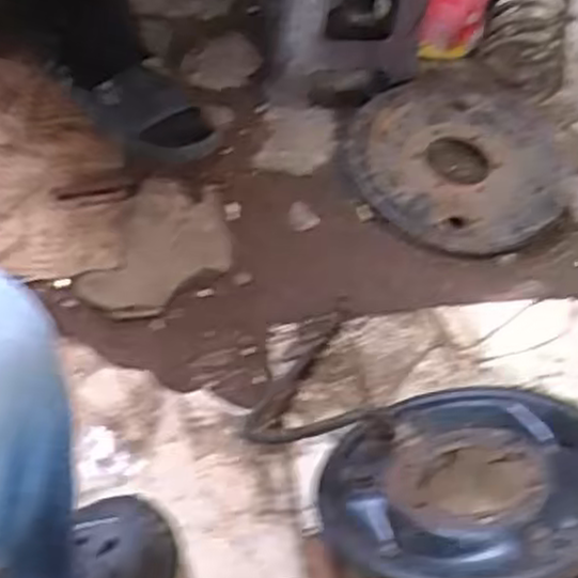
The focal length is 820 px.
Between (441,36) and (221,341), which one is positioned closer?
(221,341)

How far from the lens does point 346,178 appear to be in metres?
1.075

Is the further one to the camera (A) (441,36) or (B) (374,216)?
(A) (441,36)

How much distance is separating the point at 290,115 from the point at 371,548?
2.233 ft

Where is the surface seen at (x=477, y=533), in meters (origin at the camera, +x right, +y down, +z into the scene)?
(0.151, 0.195, 0.672)

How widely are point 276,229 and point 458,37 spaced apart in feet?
1.548

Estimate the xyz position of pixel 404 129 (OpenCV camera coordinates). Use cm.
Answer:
(16.1, -22.2, 112.4)

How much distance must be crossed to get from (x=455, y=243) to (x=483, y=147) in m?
0.180

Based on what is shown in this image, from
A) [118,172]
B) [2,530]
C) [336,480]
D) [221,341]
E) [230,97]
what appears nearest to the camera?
[2,530]

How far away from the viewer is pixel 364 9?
4.575 ft

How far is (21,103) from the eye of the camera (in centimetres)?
109.5

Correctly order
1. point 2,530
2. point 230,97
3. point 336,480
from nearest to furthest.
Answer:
point 2,530 < point 336,480 < point 230,97

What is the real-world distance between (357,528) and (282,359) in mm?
238

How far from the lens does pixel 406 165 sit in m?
1.105

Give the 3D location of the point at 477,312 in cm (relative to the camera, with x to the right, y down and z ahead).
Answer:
(22.4, 2.7, 97.6)

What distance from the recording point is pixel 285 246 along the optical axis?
3.385 ft

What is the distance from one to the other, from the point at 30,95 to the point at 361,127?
0.454m

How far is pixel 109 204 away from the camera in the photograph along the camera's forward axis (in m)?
0.989

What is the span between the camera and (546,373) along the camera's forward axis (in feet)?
3.050

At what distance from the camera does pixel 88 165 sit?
1.063 m

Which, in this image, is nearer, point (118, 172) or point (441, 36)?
point (118, 172)

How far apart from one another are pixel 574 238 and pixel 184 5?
70.2 centimetres

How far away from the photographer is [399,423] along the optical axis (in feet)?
2.644
